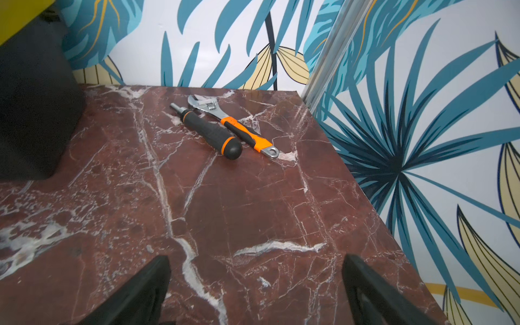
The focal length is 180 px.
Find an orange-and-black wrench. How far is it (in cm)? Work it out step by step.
Pixel: (206, 104)
Edge pixels: (194, 95), (278, 153)
Size in pixels = sqrt((278 - 194)**2 + (153 - 95)**2) = 102 px
True size ~ 19.6 cm
Distance = focal length * true size / size in pixels = 180 * 19.6 / 102 = 34.6 cm
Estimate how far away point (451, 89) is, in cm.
25.4
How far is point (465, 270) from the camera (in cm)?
25.8
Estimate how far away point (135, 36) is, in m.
0.305
